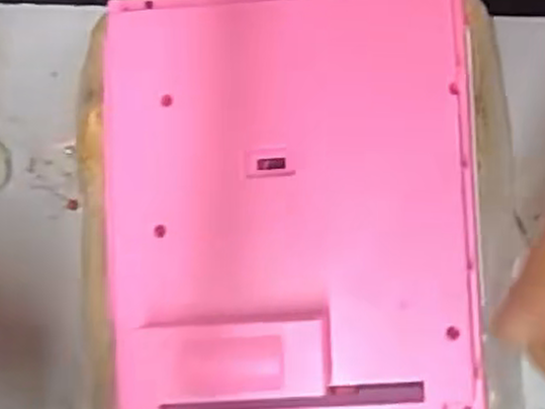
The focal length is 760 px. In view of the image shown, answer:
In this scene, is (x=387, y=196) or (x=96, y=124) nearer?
(x=387, y=196)

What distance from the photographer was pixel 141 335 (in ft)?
0.855

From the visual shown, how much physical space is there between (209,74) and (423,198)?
8.4cm

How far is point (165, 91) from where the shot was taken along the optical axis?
0.268 meters

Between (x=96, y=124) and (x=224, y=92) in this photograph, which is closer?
(x=224, y=92)

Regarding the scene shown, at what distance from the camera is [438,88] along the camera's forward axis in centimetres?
25.0

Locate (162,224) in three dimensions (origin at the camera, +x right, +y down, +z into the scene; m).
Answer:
(-0.037, 0.006, 0.266)

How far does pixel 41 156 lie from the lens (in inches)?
13.41

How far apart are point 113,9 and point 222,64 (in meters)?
0.051

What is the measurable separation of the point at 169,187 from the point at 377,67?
3.21 inches

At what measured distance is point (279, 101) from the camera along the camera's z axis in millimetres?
260

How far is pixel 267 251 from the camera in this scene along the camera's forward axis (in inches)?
10.11

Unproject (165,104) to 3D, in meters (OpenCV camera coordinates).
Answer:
(-0.036, -0.034, 0.268)

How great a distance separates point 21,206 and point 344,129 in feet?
0.513

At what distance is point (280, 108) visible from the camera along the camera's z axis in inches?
10.22

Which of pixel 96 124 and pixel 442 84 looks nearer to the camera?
pixel 442 84

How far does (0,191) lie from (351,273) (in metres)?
0.168

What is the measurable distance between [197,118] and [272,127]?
26 millimetres

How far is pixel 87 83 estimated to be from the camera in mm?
300

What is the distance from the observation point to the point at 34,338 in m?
0.333

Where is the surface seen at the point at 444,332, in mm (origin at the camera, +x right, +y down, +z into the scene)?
(57, 42, 249)
